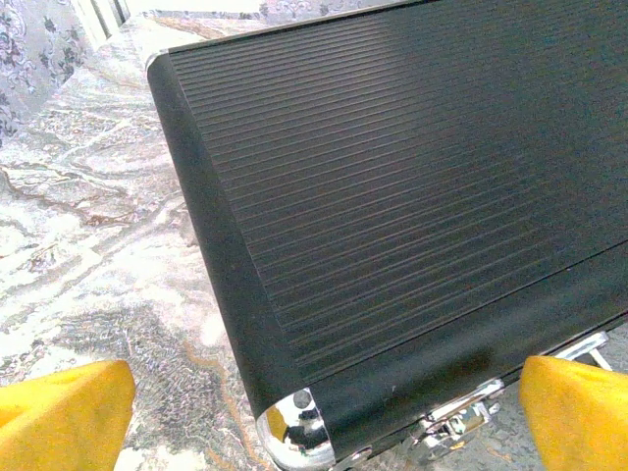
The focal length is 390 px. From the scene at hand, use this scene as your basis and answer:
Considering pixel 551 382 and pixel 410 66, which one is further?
pixel 410 66

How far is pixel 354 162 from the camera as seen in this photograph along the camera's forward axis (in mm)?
140

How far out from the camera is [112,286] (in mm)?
187

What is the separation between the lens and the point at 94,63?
12.90 inches

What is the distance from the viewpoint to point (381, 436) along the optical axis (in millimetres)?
95

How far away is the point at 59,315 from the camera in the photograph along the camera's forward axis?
17.7cm

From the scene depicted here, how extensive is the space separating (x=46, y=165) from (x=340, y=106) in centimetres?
20.3

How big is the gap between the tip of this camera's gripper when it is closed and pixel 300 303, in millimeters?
22

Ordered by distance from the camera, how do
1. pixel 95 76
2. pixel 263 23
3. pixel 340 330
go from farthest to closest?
pixel 263 23 > pixel 95 76 > pixel 340 330

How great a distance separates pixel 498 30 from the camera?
202mm

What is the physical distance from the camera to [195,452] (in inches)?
5.55

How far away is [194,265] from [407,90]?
0.13m

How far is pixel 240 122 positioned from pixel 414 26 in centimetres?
11.9

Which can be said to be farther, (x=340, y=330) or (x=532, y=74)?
(x=532, y=74)

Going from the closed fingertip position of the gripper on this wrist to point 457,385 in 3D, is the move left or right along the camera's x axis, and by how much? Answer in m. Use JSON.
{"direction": "right", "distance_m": 0.035}

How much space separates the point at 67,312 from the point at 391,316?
157 millimetres

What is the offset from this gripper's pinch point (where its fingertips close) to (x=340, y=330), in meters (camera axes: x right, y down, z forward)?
(0.004, -0.010, 0.008)

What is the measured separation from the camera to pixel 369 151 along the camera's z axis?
14.3cm

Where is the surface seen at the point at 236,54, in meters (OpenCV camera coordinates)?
(-0.041, -0.091, 0.191)

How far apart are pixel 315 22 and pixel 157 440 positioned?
215mm

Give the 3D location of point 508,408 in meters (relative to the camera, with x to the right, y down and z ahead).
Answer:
(0.074, 0.067, 0.148)

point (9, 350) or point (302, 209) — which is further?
point (9, 350)

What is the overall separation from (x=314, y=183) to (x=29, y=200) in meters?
0.19

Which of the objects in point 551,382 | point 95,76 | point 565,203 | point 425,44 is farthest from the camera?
point 95,76

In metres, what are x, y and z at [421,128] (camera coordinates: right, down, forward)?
(0.040, -0.043, 0.151)

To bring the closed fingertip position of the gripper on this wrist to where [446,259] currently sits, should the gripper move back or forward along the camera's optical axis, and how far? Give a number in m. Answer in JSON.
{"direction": "forward", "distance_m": 0.021}

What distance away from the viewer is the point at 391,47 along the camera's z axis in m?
0.19
